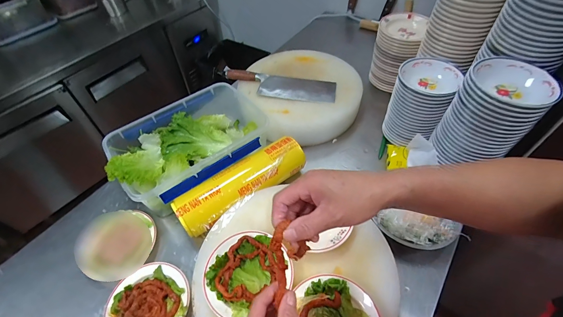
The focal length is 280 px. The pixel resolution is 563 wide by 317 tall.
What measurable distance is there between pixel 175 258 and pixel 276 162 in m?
0.306

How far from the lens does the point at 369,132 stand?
86.4cm

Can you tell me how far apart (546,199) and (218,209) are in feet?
1.685

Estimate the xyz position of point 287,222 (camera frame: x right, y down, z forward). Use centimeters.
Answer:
(0.7, 6.7, 29.3)

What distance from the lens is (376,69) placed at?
36.41 inches

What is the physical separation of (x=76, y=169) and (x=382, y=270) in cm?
174.5

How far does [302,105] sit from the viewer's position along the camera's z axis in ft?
2.633

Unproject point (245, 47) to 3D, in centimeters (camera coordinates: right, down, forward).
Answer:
(-24.4, -75.8, 189.5)

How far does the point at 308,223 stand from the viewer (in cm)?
28.0

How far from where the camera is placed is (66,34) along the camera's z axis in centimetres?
127.8

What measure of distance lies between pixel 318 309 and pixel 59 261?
0.558m

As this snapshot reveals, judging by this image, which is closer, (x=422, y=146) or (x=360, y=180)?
(x=360, y=180)

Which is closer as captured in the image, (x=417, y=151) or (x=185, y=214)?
(x=185, y=214)

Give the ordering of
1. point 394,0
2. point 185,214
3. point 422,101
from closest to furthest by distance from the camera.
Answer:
point 185,214, point 422,101, point 394,0

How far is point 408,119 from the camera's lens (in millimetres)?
689

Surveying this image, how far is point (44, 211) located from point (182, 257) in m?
1.405

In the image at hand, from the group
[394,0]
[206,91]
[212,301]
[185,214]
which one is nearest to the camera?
[212,301]

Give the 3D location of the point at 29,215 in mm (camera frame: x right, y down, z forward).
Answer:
(-1325, 302, 1454)

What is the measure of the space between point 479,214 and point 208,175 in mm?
516

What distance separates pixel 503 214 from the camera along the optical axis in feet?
0.962

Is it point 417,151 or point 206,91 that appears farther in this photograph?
point 206,91

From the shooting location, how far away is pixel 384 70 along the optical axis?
0.910 m

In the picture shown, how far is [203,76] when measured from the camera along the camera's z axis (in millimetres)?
1727
